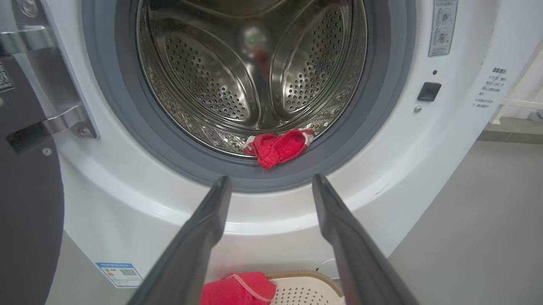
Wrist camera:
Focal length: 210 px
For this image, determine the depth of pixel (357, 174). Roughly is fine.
That's 12 inches.

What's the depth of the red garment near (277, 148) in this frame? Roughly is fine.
13 inches, roughly.

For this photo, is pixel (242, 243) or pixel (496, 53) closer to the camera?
It's pixel (496, 53).

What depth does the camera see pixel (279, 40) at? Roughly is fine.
Roughly 20 inches from the viewpoint.

